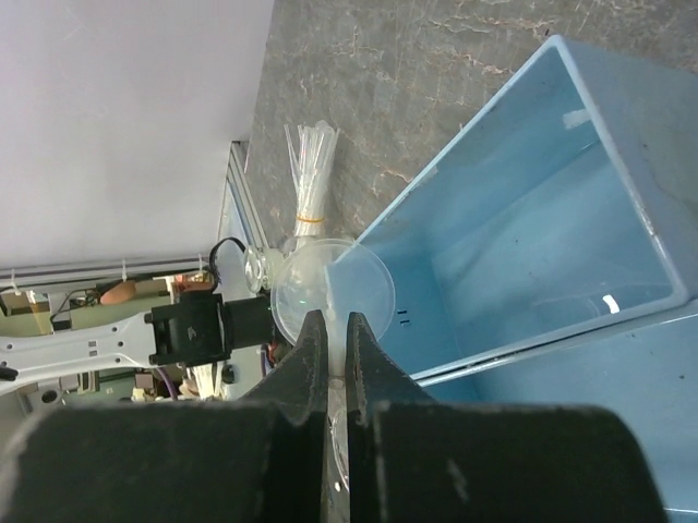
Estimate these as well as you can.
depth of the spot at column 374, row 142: 32.6 centimeters
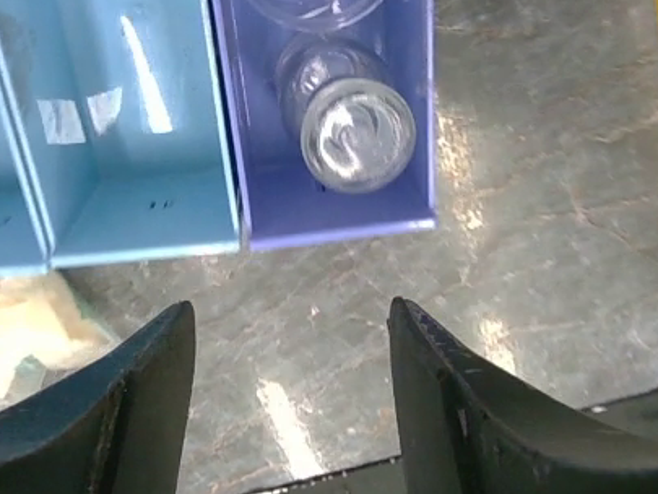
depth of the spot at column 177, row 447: 12.5 centimeters
